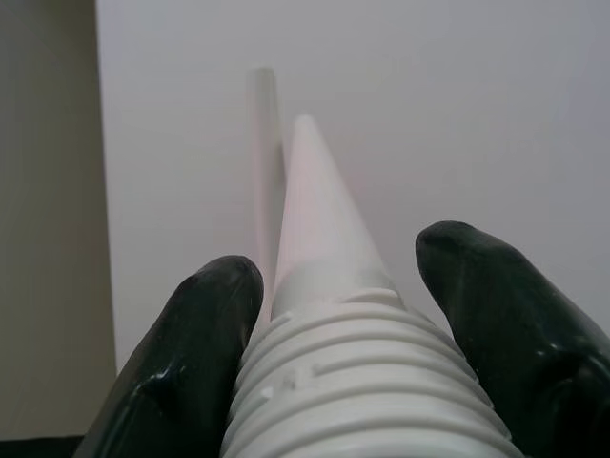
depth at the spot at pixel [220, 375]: 3in
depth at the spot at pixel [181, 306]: 3in
